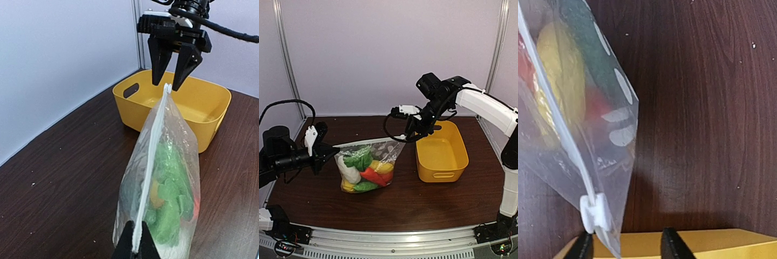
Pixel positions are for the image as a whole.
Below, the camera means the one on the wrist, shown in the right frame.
how to center the jaws on the white slider at (593,213)? left or right, up or down, how much
Answer in mm.
Left by 13mm, up by 25mm

What depth does the camera see the white slider at (593,213) at? Answer in mm.
~77mm

